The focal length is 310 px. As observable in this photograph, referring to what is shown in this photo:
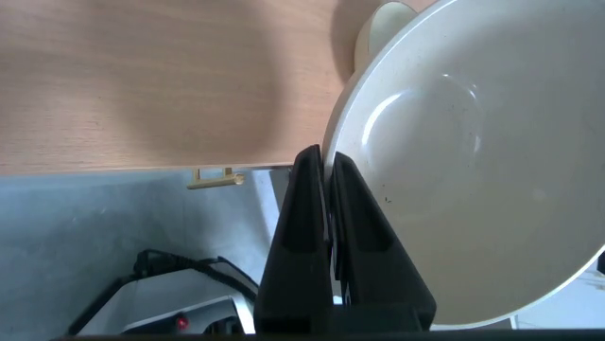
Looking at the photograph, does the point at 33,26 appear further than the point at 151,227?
No

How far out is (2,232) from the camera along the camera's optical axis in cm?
63.3

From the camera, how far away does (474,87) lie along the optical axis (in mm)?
164

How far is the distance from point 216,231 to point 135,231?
0.223 meters

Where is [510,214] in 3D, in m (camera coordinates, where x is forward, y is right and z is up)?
(0.177, 0.120, -0.023)

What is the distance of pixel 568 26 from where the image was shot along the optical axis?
0.441ft

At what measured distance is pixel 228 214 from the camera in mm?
945

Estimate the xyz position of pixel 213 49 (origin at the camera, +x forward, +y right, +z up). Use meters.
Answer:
(0.177, -0.052, 0.072)

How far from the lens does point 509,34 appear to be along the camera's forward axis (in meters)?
0.143

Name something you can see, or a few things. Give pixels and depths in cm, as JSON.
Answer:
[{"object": "large bowl", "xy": [473, 162], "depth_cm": 18.0}]

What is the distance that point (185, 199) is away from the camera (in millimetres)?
862

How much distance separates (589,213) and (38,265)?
0.919 metres

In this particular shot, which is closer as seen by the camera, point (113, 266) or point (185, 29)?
point (185, 29)

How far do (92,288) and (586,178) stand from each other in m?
0.921

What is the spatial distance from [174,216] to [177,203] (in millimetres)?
37

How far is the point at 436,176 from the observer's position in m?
0.180

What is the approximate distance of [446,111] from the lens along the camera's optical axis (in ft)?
0.555

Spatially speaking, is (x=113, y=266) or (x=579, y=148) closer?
(x=579, y=148)
